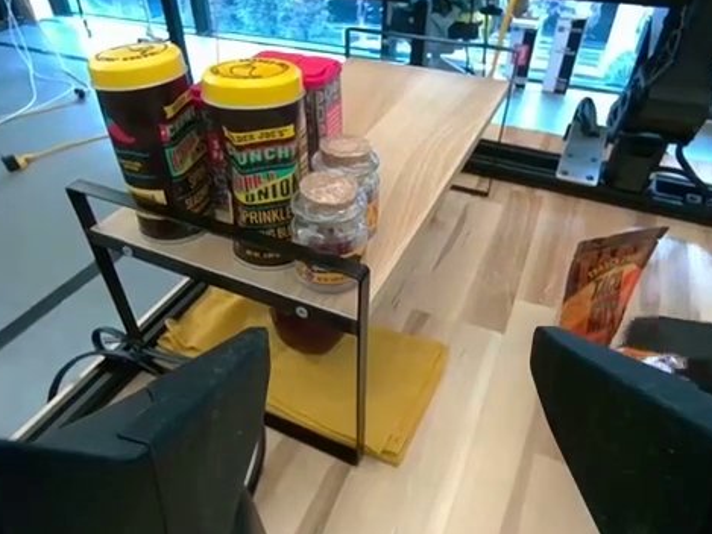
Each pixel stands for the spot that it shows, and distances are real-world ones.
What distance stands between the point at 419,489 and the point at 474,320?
17.5 centimetres

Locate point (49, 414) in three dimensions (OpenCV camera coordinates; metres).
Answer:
(-0.233, 0.112, 0.364)

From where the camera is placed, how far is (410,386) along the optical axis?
1.304 ft

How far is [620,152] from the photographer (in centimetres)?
59.5

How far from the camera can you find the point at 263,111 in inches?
9.45

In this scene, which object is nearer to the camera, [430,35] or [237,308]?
[237,308]

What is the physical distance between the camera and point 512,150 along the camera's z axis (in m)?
0.695

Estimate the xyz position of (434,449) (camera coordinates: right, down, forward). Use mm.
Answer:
(58, 136, 363)

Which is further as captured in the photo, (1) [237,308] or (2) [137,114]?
(1) [237,308]

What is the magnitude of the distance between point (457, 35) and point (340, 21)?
1.200 metres

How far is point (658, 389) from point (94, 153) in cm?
270.5

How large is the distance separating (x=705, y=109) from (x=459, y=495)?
47.9 cm

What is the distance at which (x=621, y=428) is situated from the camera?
76mm

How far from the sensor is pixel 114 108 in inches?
10.18

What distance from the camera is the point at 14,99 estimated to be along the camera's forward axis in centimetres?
284.1

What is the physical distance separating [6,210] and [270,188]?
7.311 ft

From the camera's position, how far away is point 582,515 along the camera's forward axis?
0.328 metres

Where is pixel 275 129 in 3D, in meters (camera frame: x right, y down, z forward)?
(-0.041, -0.069, 0.247)

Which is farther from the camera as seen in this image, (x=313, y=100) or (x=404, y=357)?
(x=404, y=357)

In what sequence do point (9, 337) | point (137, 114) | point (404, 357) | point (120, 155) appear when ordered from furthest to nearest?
point (9, 337) → point (404, 357) → point (120, 155) → point (137, 114)

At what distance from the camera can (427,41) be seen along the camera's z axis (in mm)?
2221

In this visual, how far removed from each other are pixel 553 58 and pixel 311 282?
3.109m

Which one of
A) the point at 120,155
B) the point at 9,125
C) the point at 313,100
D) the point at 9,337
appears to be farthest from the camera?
the point at 9,125
